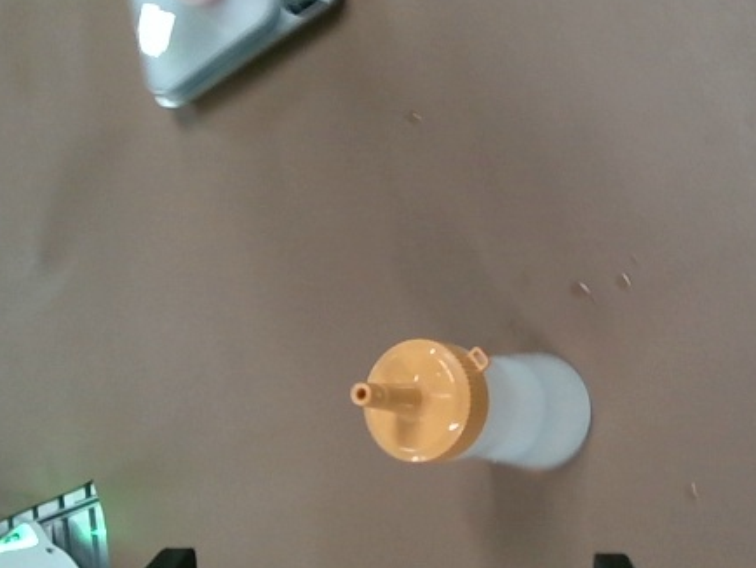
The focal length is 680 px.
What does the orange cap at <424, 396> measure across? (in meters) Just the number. 0.058
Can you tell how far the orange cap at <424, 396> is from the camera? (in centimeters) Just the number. 28.9
